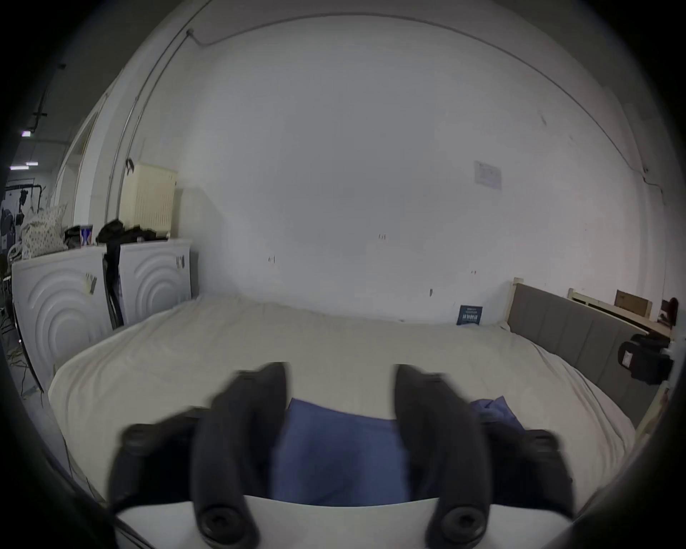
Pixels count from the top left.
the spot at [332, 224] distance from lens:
1131mm
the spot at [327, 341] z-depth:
791mm
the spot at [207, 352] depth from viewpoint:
557mm
